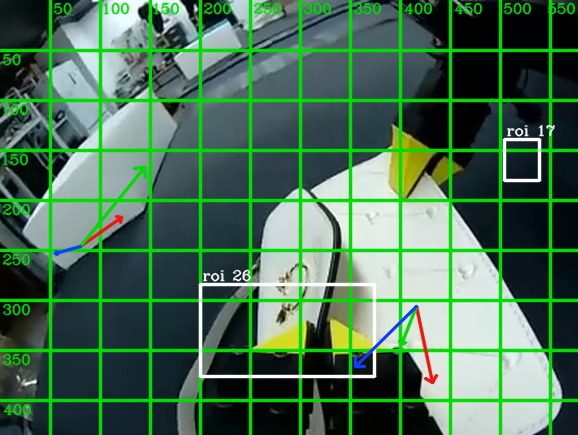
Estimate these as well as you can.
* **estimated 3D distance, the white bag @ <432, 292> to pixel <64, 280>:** 72.4 centimetres
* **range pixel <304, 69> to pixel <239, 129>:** 23.4 centimetres
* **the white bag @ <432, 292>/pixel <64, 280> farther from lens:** pixel <64, 280>
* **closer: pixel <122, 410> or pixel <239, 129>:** pixel <122, 410>
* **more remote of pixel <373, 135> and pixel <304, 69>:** pixel <304, 69>
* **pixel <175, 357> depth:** 26.1 centimetres
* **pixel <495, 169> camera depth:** 22.9 centimetres
